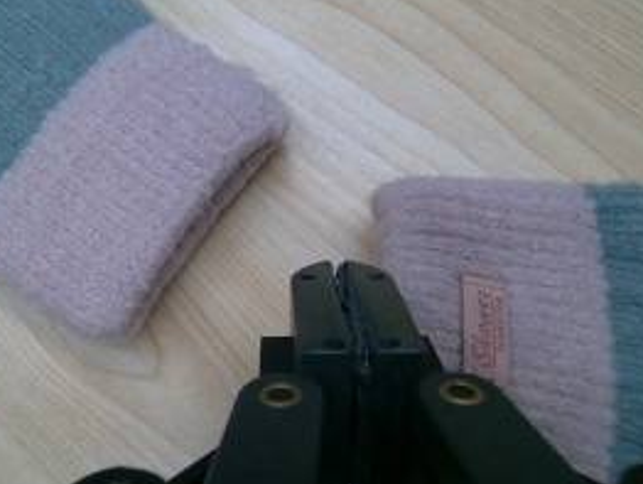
**Question:** The pink cloth at pixel (87, 224) — how wide is it in reality? No need to be exact.
**Answer:** 2 inches

**Question:** distance from camera to the pink cloth at pixel (87, 224)? No need to be exact.
**Answer:** 5 inches

**Question:** Give me the longest visible dimension of the pink cloth at pixel (87, 224). No need to be exact.
**Answer:** 3 inches

